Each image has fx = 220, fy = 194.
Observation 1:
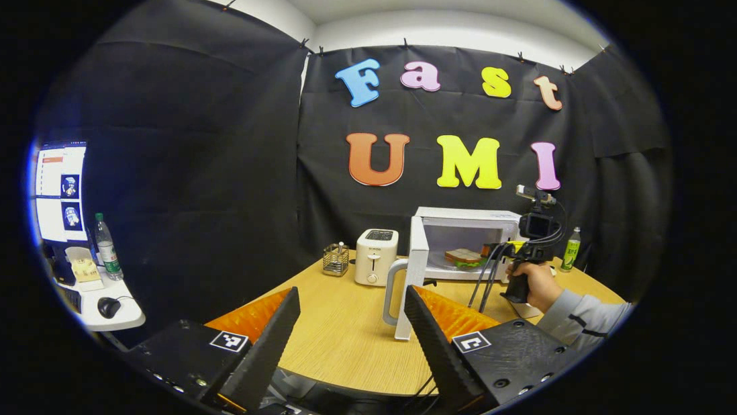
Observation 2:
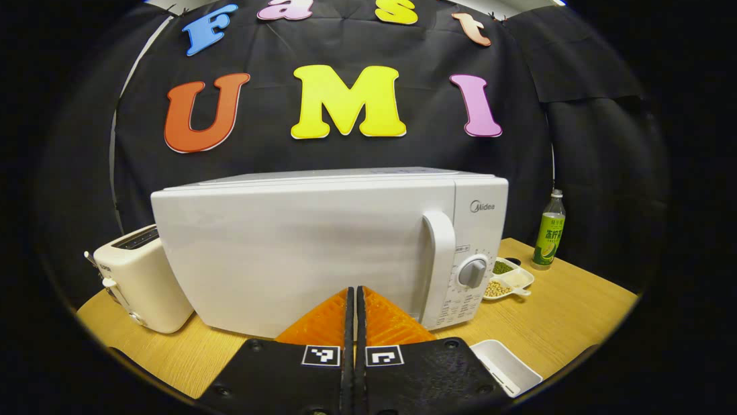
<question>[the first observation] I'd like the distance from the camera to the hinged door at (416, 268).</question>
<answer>around 319 millimetres</answer>
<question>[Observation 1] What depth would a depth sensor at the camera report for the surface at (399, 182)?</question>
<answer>around 1012 millimetres</answer>
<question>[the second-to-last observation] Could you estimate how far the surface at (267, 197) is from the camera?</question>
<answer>around 871 millimetres</answer>
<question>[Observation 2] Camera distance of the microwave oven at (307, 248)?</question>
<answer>around 174 millimetres</answer>
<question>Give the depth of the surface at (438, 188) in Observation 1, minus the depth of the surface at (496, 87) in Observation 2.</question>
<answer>378 millimetres</answer>
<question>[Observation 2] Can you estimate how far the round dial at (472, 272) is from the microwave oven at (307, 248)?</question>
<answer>around 174 millimetres</answer>
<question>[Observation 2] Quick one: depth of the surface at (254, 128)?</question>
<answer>around 514 millimetres</answer>
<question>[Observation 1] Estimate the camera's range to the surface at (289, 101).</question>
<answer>around 902 millimetres</answer>
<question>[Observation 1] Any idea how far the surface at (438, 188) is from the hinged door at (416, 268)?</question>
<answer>around 754 millimetres</answer>
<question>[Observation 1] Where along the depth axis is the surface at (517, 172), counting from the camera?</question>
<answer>around 888 millimetres</answer>
